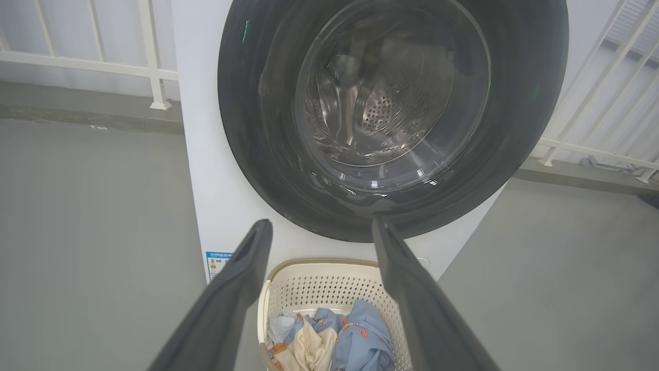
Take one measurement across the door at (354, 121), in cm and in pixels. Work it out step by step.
Physical size ≈ 47.4 cm
Endpoints: (222, 121), (548, 121)
Apparent size = 548 - 222 = 326 px
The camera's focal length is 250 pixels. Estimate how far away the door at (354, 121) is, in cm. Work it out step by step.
Depth = focal length · physical size / apparent size = 250 · 47.4 / 326 = 36.3 cm
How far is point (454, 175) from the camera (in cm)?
44.0
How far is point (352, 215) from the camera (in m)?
0.453
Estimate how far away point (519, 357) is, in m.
0.558
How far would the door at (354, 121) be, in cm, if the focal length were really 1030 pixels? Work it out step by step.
Depth = focal length · physical size / apparent size = 1030 · 47.4 / 326 = 149.8 cm
